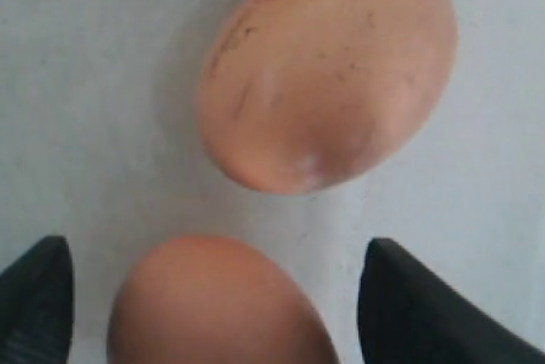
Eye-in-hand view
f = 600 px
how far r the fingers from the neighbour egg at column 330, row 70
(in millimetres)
47
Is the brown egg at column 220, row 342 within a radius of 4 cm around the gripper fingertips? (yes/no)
yes
